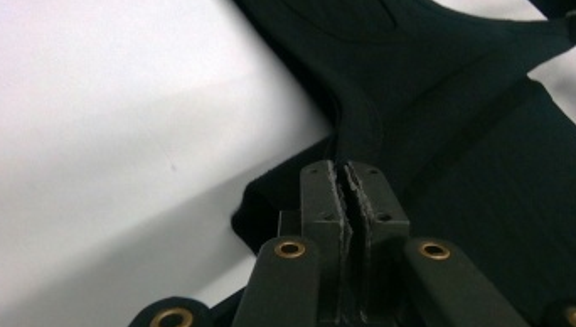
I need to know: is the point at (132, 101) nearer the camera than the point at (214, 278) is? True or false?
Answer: False
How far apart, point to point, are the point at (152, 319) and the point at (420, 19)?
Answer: About 323 mm, straight-line.
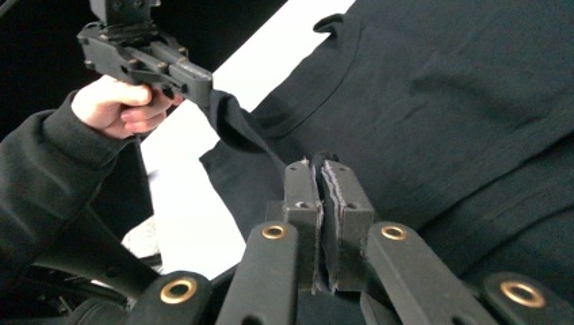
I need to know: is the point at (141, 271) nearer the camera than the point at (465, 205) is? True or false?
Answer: False
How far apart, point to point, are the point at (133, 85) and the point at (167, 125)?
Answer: About 251 mm, straight-line.
